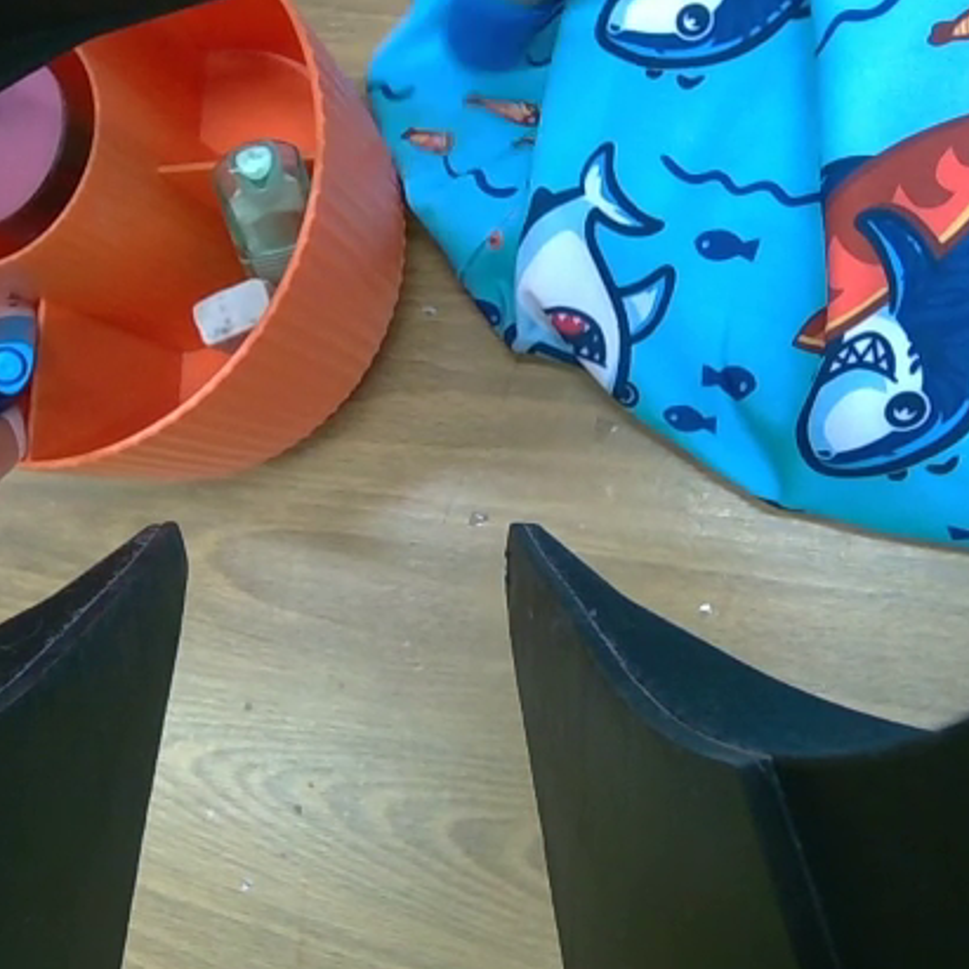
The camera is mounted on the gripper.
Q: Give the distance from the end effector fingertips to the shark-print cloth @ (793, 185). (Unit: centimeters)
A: Approx. 16.8 centimeters.
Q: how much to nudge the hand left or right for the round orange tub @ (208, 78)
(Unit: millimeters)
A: Left: 49 millimeters.
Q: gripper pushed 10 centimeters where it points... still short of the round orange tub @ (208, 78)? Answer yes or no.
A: Yes.
